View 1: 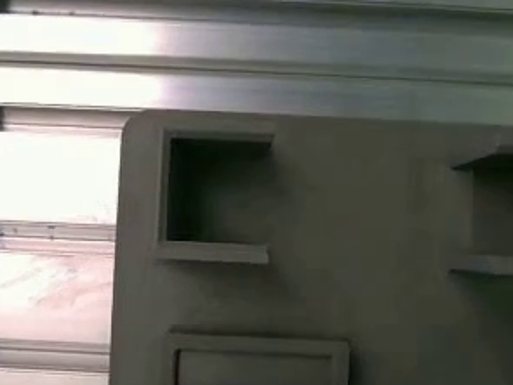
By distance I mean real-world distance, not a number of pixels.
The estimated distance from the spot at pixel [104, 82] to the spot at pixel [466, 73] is 123 mm.
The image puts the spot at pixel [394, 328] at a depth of 225 mm.
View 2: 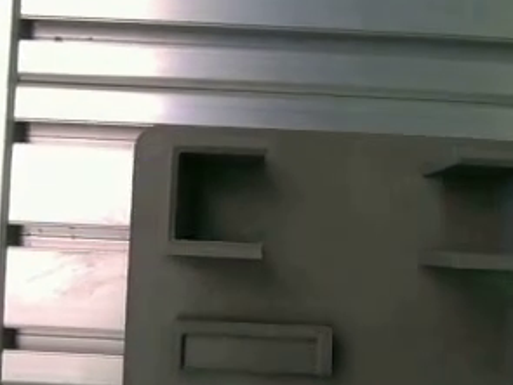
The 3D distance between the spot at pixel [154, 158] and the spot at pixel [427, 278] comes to 111 mm.
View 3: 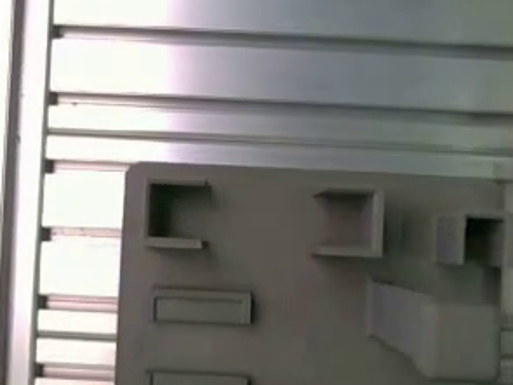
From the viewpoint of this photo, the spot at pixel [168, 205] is 396 mm away.
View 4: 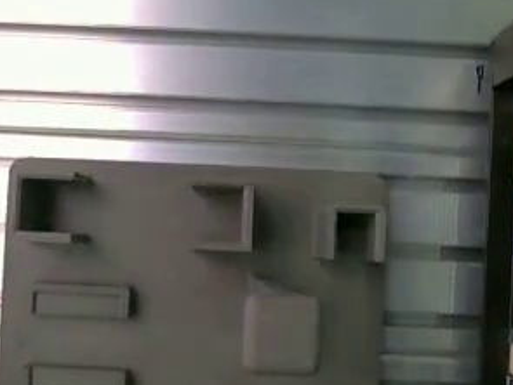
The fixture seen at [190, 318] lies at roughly 392 mm from the camera.
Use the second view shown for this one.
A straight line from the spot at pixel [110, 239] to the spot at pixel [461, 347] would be 139 mm long.
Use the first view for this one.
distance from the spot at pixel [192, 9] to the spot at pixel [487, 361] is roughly 153 mm
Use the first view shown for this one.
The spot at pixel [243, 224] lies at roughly 225 mm from the camera.
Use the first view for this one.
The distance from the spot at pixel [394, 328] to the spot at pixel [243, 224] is 59 mm.
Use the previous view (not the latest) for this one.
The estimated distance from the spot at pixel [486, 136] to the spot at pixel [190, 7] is 190 mm.
